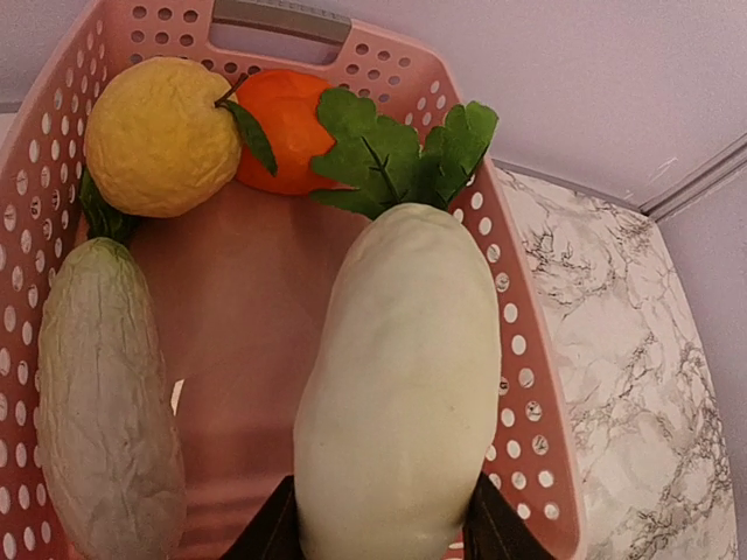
Counting the yellow fruit at [161, 148] and the grey handle, how many lie further right in the image than the grey handle: one or none?
[A] one [B] none
Answer:
[B]
Which of the yellow fruit at [161, 148] or the grey handle has the larger y coordinate if y increases upward in the image?
[A] the yellow fruit [B] the grey handle
Answer:
[B]
From the viewpoint of someone looking back toward the camera, is the yellow fruit at [161, 148] on their right or left?
[A] right [B] left
Answer:
[A]
